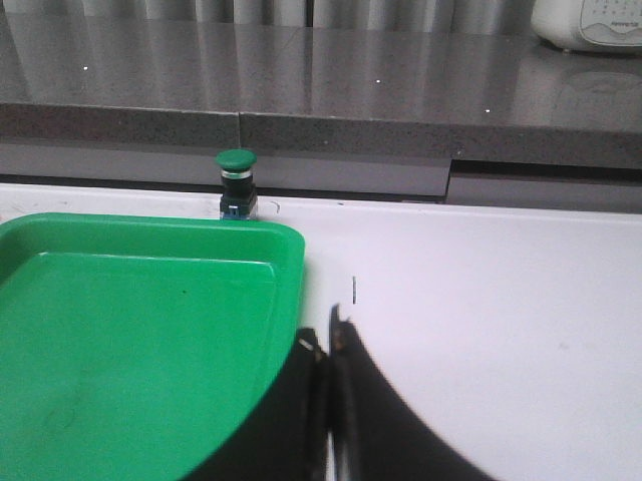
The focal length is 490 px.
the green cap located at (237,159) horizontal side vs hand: left
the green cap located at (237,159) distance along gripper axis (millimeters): 345
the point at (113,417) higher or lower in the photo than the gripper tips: lower
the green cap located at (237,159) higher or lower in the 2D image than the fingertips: higher
